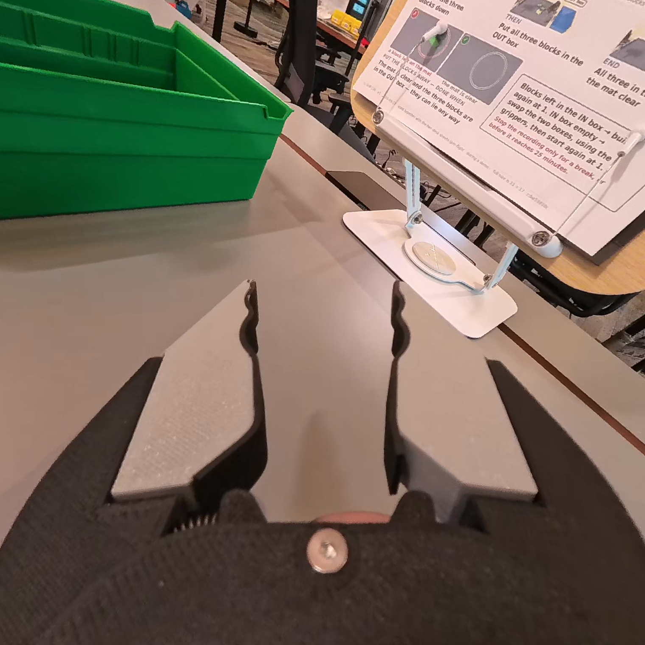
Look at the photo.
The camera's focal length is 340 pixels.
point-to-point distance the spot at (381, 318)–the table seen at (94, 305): 22.8 cm
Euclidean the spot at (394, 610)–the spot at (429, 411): 3.9 cm
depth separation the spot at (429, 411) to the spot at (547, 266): 19.7 cm
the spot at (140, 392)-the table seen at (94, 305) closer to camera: The spot at (140, 392)
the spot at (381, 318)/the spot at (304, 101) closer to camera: The spot at (381, 318)
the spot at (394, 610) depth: 4.5 cm
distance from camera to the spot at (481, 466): 6.6 cm
